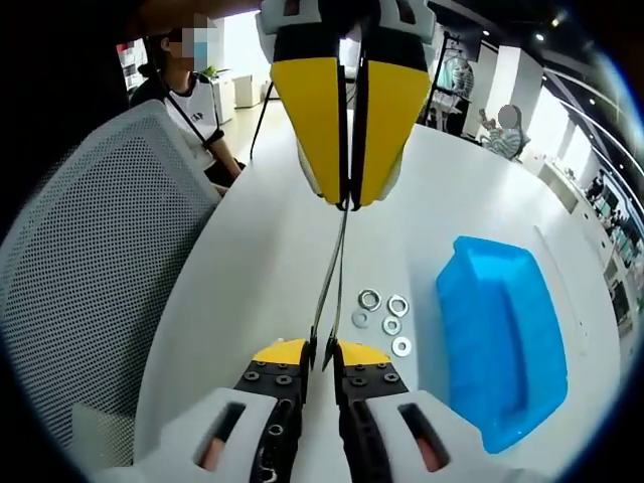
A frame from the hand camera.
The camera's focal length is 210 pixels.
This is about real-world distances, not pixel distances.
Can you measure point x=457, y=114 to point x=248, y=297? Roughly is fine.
My estimate is 2562 millimeters.

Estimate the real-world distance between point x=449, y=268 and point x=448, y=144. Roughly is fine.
roughly 515 millimeters

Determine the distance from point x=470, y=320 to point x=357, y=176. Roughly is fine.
About 132 millimeters.

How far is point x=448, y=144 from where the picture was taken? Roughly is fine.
482 millimeters, roughly.

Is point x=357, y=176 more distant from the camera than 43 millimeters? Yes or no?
Yes

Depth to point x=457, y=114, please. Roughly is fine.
About 1624 millimeters.

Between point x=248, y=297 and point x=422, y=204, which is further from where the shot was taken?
Point x=422, y=204.

